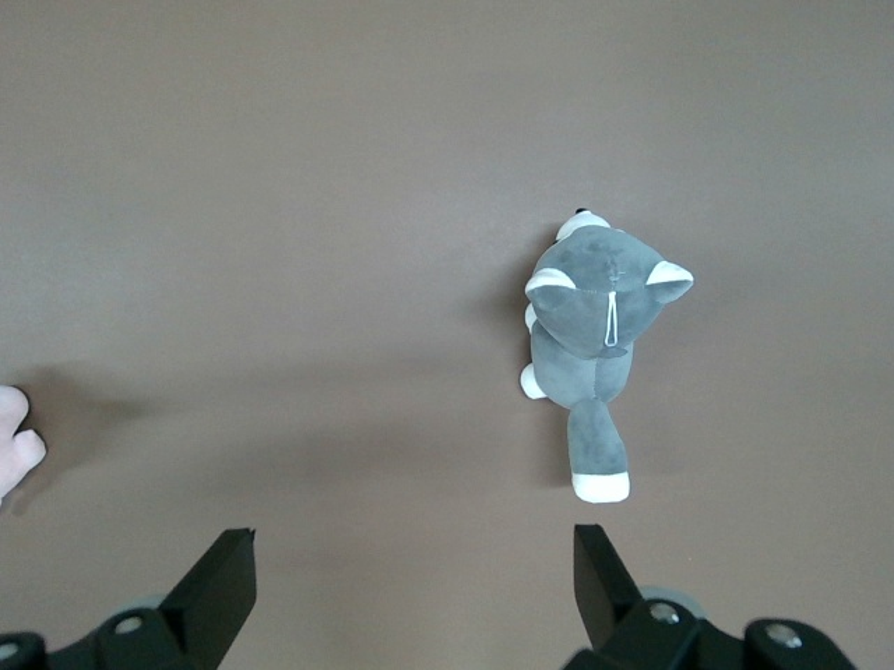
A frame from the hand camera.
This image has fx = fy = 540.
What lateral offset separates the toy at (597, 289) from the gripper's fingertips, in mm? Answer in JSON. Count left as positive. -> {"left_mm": -134}
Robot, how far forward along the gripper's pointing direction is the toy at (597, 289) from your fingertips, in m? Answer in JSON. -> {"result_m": 0.290}
